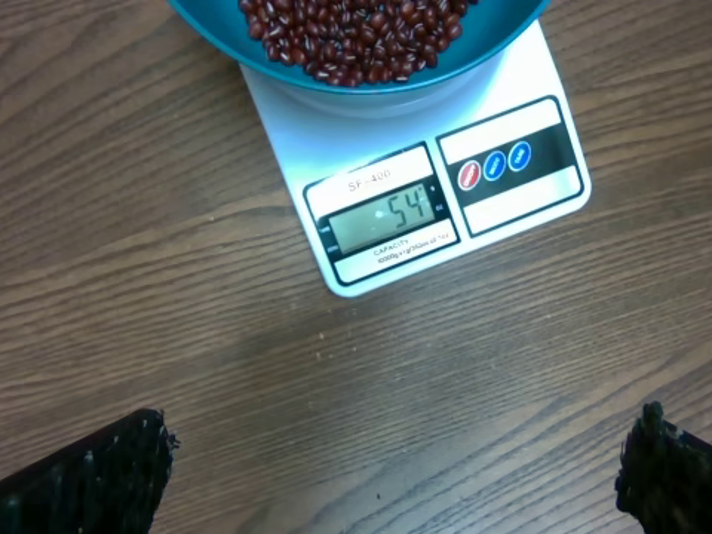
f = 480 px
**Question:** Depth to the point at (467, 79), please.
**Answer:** 24 cm

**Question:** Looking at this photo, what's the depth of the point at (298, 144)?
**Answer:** 25 cm

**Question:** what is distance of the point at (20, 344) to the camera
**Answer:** 28 cm

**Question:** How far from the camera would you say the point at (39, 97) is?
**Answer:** 27 cm

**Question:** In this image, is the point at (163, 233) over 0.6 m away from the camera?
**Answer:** Nope

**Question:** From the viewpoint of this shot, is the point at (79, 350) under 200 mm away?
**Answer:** Nope

